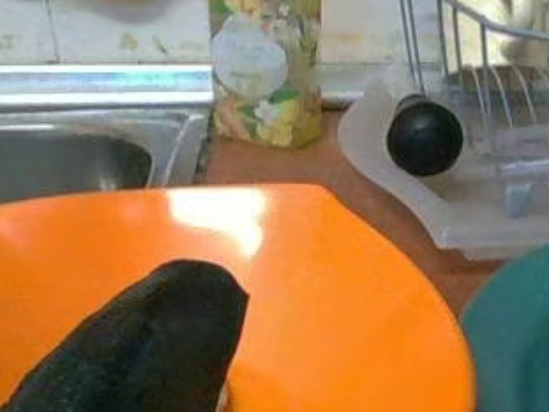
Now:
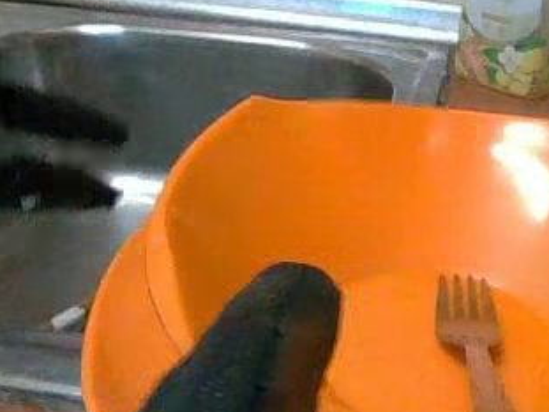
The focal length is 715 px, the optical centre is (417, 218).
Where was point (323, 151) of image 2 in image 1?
[47, 247]
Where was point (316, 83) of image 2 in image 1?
[73, 164]
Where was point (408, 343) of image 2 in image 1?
out of view
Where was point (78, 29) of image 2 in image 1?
out of view
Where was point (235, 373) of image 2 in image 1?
on the gripper
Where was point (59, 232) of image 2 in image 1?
out of view
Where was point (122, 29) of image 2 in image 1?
out of view
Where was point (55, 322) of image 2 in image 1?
out of view
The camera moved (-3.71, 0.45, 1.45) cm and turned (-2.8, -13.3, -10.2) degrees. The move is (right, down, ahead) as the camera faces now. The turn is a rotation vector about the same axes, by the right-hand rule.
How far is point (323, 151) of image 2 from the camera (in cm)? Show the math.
Same point in image 1: (47, 247)
Lens distortion: small
With the camera's turn undone = (47, 247) rotated by (2.8, 13.3, 10.2) degrees = (240, 165)
Shift in x = 240 - 323 = -83 px
Pixels from centre = 240 - 417 = -177 px
Depth = (focal length * move right - pixels from centre * move ahead) / shift = (715 * (-3.71) - (-177) * 1.45) / (-83) = (-2652.65 - (-256.65)) / (-83) = -2396 / (-83) = 28.9 cm
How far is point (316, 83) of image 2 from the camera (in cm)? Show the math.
Same point in image 1: (73, 164)
Lens distortion: small
With the camera's turn undone = (73, 164) rotated by (2.8, 13.3, 10.2) degrees = (274, 92)
Shift in x = 274 - 316 = -42 px
Pixels from centre = 274 - 417 = -143 px
Depth = (focal length * move right - pixels from centre * move ahead) / shift = (715 * (-3.71) - (-143) * 1.45) / (-42) = (-2652.65 - (-207.35)) / (-42) = -2445.3 / (-42) = 58.2 cm
